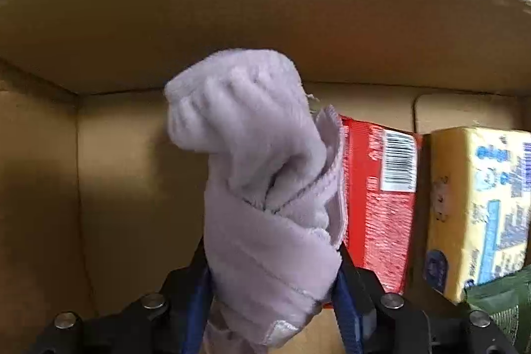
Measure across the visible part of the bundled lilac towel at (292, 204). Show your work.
True size ≈ 4.5 cm
Edge pixels: (204, 220), (344, 196)
Apparent size = √((344 - 204)² + (220 - 196)²) = 142 px
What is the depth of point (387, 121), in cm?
16.2
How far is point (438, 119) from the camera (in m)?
0.167
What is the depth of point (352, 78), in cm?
15.2
